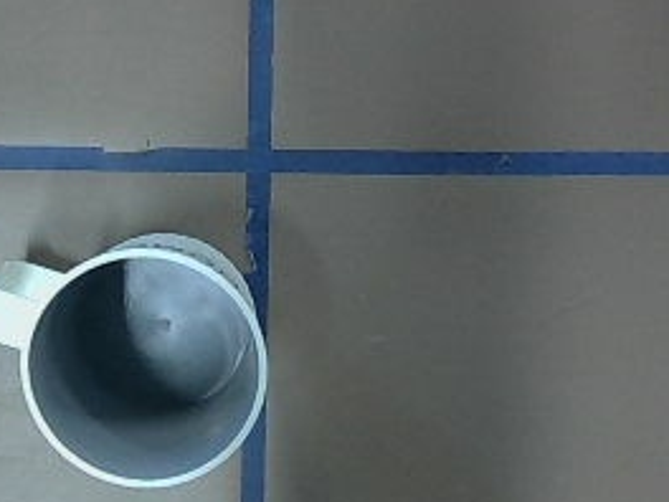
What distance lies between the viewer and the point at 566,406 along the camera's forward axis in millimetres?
500

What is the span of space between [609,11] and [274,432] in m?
0.219

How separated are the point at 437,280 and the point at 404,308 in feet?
0.058

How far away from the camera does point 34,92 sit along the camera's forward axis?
0.468m

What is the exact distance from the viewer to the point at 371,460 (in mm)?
496

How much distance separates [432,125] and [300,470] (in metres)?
0.154

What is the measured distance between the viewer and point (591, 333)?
0.498 m

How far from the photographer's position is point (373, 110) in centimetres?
48.0

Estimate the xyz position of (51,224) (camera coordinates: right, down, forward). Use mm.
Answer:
(-116, -11, 475)

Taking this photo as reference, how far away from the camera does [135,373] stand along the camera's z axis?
1.587 feet

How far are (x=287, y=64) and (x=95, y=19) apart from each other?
79 millimetres

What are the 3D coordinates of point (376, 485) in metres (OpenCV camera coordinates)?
(0.018, 0.099, 0.497)

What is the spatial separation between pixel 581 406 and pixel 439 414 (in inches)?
2.35

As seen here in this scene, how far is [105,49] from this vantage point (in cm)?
46.9

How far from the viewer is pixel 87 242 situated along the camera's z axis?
18.78 inches

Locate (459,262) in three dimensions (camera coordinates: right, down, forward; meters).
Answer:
(0.051, 0.005, 0.490)

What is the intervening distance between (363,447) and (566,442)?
8.6cm

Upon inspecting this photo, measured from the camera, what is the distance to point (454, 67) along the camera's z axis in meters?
0.481
